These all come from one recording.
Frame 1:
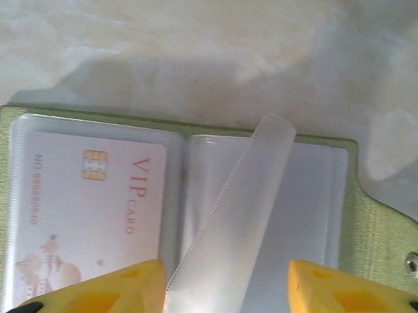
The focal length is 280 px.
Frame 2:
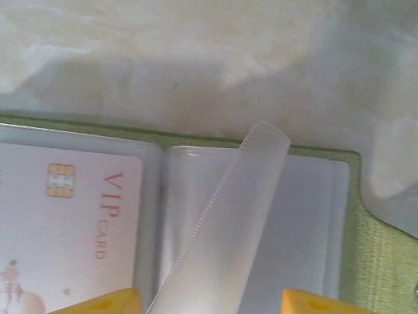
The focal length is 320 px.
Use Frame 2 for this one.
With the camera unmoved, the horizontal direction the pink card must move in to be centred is right.
